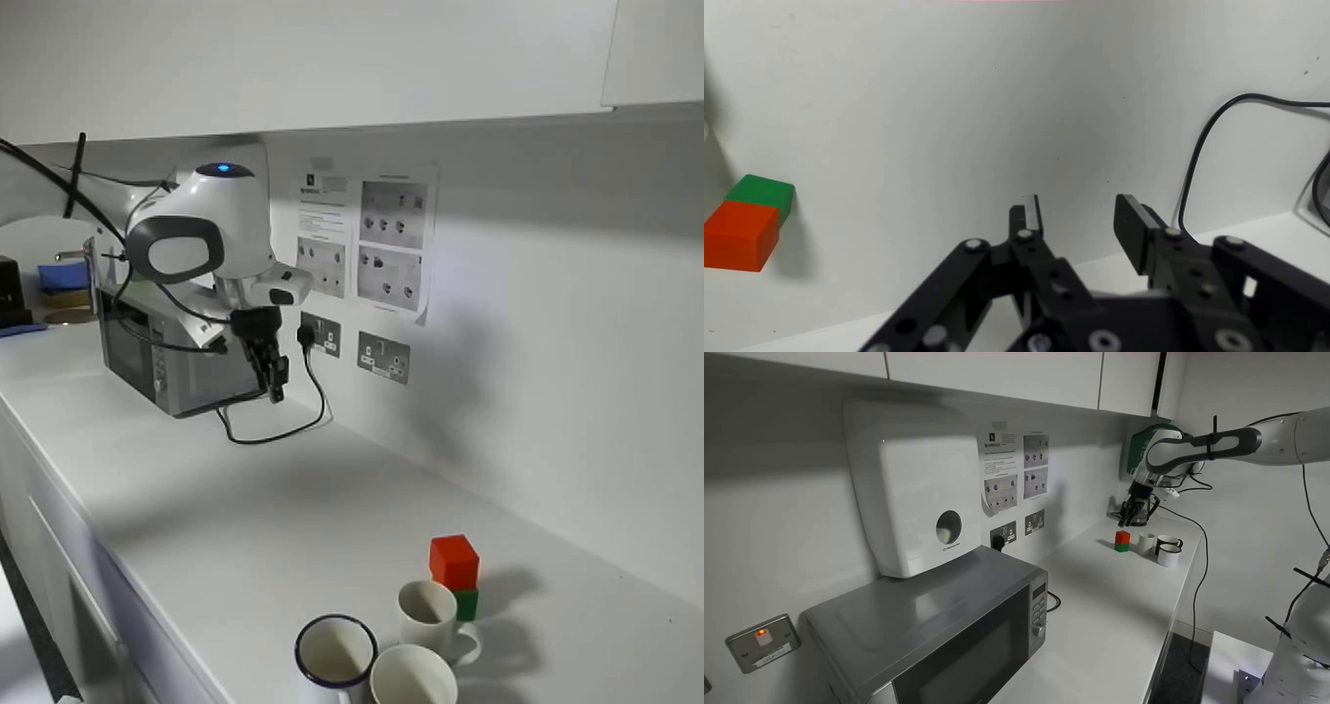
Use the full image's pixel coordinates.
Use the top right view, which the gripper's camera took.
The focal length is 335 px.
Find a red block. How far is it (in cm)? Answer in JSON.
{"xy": [741, 234], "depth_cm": 32.9}
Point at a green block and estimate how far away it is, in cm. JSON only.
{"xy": [763, 190], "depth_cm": 38.3}
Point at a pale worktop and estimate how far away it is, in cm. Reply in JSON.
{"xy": [923, 108], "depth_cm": 38.2}
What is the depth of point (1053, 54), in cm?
37.0
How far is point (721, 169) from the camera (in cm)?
38.8
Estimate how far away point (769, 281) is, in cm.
49.0
